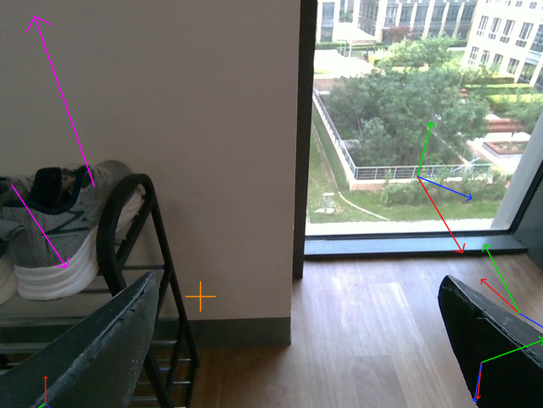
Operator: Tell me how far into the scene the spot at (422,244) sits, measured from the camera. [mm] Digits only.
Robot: 1179
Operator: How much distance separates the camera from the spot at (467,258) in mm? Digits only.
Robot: 1153
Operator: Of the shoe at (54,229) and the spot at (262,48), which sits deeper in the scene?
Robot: spot at (262,48)
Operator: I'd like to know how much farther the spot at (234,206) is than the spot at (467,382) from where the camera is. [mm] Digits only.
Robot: 520
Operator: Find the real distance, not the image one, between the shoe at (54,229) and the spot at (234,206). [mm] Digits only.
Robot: 307
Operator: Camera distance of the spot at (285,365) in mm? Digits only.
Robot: 836
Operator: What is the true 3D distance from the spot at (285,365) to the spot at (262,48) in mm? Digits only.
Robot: 718
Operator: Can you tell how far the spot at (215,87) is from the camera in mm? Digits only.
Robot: 490
